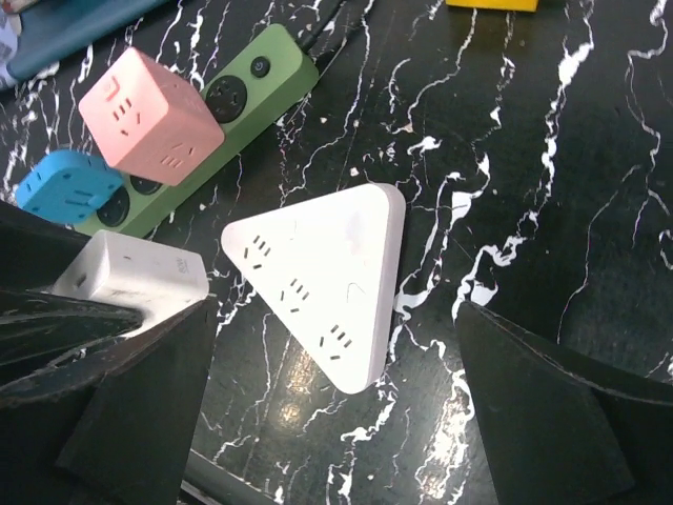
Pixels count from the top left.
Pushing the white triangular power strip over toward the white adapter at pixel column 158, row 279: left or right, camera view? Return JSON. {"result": "left"}
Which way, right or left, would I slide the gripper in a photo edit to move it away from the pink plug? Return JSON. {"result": "right"}
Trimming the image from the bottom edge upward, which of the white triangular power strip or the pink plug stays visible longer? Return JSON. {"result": "the pink plug"}
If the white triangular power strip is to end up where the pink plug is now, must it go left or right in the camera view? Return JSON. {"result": "left"}
